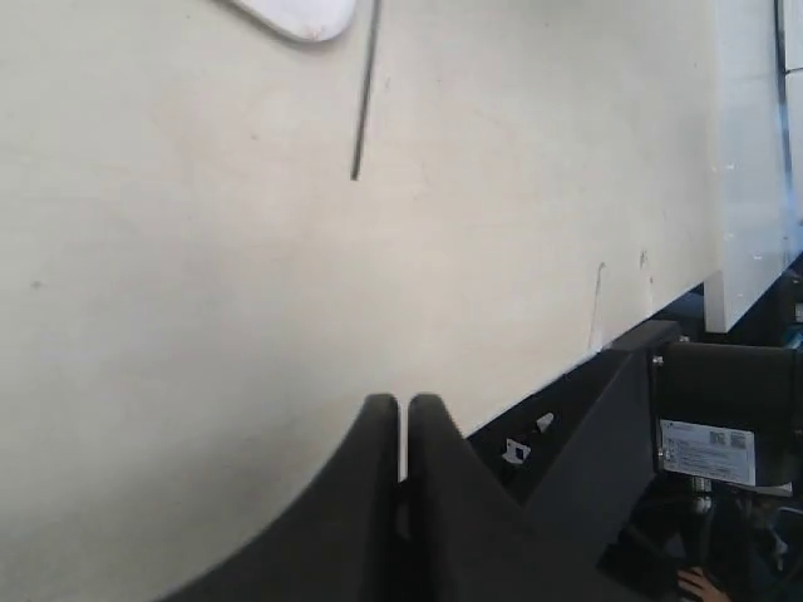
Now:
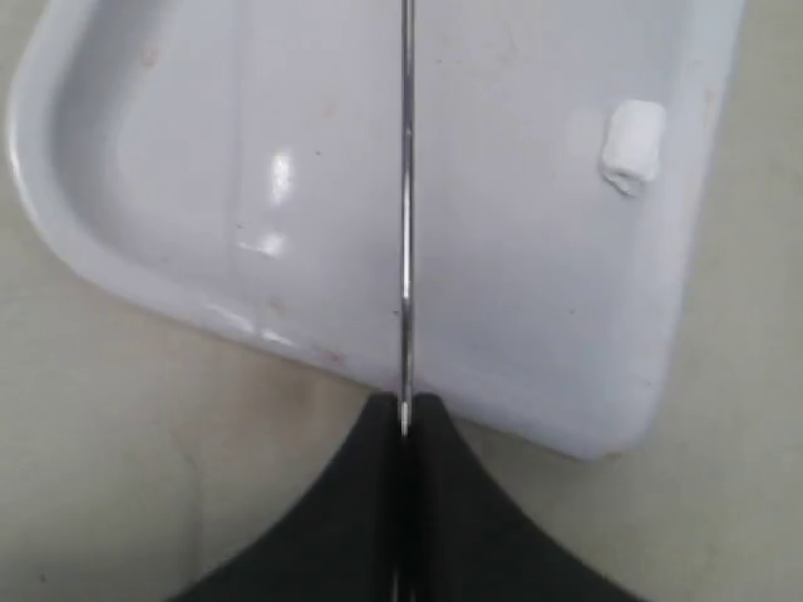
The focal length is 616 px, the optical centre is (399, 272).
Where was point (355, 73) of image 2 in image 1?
out of view
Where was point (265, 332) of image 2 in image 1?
out of view
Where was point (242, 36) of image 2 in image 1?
out of view
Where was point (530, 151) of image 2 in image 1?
out of view
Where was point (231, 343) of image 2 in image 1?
out of view
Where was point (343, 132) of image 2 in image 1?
out of view
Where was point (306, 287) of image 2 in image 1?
out of view
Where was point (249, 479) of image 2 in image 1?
out of view
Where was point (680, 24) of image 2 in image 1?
out of view
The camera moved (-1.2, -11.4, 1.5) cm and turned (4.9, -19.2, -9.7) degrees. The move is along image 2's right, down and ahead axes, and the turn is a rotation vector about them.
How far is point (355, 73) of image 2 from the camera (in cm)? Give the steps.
Same point in image 1: out of view, so can't triangulate
Estimated depth ≈ 15.5 cm
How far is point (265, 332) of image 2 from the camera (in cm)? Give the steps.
Same point in image 1: out of view, so can't triangulate
Estimated depth ≈ 13.4 cm
